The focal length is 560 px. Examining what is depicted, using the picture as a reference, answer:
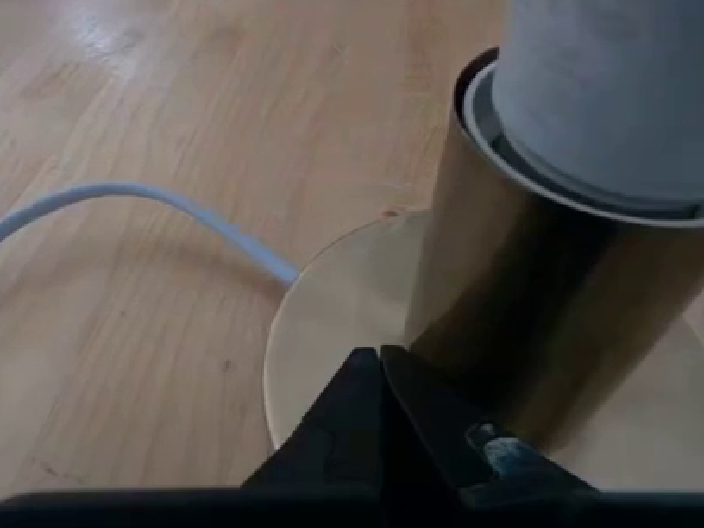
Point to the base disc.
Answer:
[316,330]

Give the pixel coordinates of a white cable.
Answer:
[23, 216]

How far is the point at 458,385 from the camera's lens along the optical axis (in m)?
0.107

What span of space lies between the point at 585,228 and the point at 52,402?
0.129 m

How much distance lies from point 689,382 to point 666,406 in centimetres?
1.0

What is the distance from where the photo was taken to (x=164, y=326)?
15.3 centimetres

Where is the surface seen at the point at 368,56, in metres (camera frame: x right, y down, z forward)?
(0.007, -0.095, 0.257)

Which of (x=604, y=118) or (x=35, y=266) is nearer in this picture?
(x=604, y=118)

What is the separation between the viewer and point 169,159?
7.90 inches

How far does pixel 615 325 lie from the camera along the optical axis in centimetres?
8.5

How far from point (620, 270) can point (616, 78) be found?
2.6 centimetres

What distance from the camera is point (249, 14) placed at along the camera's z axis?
27.8 centimetres

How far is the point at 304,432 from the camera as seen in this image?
70 millimetres

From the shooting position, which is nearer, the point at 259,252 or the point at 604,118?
the point at 604,118

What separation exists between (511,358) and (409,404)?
0.024 metres

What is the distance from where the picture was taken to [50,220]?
0.582 feet

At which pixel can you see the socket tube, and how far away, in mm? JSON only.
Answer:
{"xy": [546, 306], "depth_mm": 84}

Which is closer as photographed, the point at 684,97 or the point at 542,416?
the point at 684,97

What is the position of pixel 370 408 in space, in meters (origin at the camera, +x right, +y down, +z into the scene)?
(0.002, 0.020, 0.078)

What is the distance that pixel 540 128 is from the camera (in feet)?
0.239
